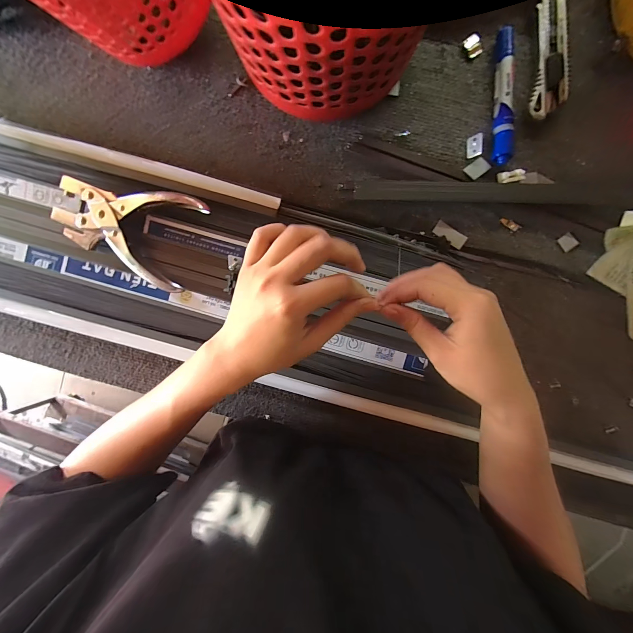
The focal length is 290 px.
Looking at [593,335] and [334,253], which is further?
[593,335]

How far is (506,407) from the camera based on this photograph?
0.724 ft

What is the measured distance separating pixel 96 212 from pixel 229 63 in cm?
21.7

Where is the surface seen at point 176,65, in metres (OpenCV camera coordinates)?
(-0.156, -0.280, 0.327)

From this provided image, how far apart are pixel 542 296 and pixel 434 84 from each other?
0.262m

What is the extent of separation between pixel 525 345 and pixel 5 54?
2.249 ft

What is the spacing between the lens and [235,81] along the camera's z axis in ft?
1.065

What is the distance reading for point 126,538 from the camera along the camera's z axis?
20.3cm

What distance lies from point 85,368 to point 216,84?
14.33 inches

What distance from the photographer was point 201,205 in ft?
0.990

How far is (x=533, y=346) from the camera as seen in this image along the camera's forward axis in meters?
0.339

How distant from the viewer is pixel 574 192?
31.6cm

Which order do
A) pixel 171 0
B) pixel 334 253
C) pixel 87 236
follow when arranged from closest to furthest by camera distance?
1. pixel 334 253
2. pixel 171 0
3. pixel 87 236

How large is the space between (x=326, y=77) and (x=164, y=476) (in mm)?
406

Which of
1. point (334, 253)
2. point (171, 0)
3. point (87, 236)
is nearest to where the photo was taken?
point (334, 253)

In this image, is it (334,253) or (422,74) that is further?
(422,74)

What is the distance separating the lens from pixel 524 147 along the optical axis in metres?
0.314

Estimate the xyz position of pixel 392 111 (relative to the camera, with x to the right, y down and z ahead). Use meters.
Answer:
(0.083, -0.223, 0.318)

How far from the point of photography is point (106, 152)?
0.313 meters

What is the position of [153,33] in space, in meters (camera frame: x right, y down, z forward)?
(-0.153, -0.265, 0.274)

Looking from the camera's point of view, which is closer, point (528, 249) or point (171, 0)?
point (171, 0)

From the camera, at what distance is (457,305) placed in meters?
0.214

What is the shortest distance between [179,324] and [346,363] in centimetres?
19.3
